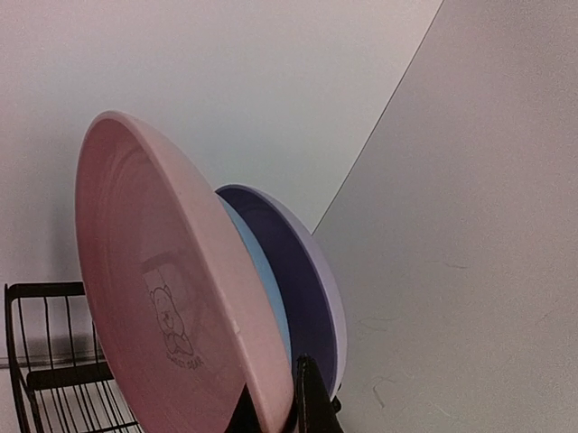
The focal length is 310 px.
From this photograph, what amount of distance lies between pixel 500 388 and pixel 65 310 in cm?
63.9

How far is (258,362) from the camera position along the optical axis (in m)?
0.061

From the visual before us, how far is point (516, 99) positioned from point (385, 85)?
21.4cm

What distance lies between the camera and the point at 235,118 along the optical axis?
0.350m

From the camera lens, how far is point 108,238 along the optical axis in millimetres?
167

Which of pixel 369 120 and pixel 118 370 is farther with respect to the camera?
pixel 369 120

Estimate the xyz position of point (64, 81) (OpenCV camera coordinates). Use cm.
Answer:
(-19.7, -12.2, 21.4)

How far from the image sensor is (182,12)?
0.239m

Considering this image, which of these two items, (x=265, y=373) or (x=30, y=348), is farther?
(x=30, y=348)

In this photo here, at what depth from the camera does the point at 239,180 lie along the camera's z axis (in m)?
0.413

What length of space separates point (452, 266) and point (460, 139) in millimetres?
192

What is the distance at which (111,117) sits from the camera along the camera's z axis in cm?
10.5

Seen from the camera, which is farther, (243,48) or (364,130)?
(364,130)

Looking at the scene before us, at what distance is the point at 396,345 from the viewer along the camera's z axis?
18.25 inches

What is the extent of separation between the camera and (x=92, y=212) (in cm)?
16.6

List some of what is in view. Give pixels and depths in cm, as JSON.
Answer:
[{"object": "pink plate", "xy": [172, 297], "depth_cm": 13.5}]

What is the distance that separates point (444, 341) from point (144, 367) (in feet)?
1.386

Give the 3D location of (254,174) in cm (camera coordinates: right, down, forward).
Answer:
(-3.9, -5.8, 42.0)
